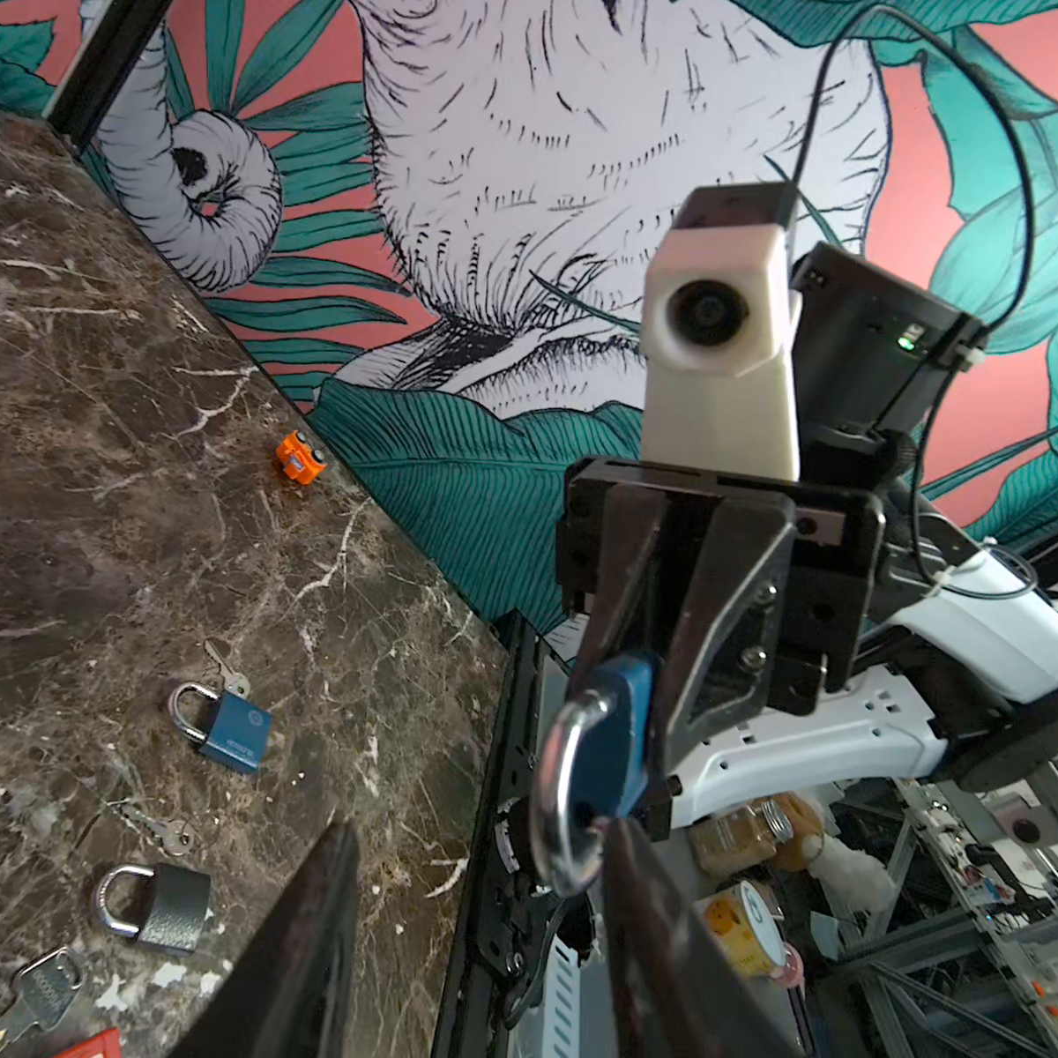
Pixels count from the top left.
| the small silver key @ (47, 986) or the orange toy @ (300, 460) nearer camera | small silver key |
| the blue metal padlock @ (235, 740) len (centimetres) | 6 |
